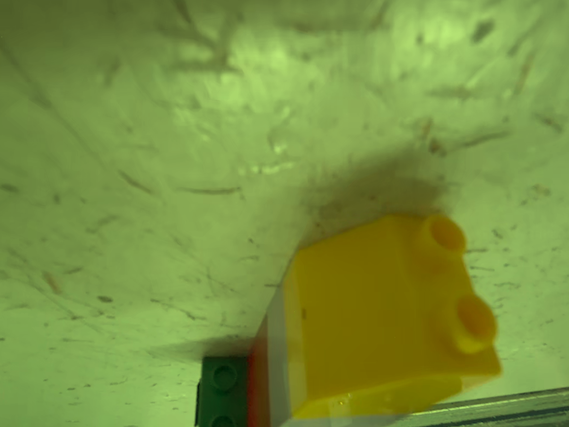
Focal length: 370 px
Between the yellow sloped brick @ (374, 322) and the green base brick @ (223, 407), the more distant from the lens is the green base brick.
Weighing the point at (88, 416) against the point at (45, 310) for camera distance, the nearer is the point at (45, 310).
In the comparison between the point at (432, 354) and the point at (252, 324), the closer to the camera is the point at (432, 354).
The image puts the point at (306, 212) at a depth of 7.4 cm.
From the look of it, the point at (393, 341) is 6.4 cm from the camera.
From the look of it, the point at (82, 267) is 8.4 cm from the camera.
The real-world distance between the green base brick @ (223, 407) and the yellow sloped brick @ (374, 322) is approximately 8.0 cm.
